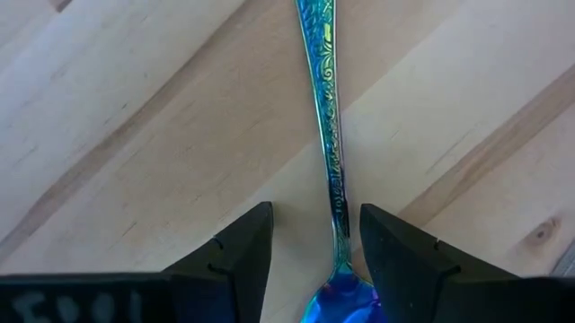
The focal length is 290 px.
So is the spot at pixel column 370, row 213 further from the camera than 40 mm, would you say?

yes

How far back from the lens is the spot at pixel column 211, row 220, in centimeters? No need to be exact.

Depth: 11 cm.

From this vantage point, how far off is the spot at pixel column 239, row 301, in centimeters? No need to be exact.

About 7 cm from the camera.

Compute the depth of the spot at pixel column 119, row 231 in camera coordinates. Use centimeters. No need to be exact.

10 cm from the camera.

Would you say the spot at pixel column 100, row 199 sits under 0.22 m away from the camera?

yes

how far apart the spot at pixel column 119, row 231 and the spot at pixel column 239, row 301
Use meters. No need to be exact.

Best guess: 0.06 m.

